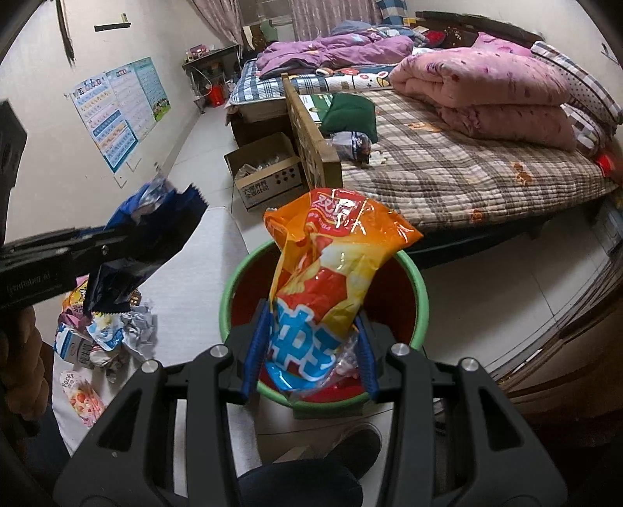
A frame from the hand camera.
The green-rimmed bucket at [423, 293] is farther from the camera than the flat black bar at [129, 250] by 5.2 inches.
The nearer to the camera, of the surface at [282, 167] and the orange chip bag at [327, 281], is the orange chip bag at [327, 281].
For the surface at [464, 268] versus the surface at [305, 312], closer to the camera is the surface at [305, 312].
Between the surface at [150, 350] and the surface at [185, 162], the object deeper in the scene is the surface at [185, 162].
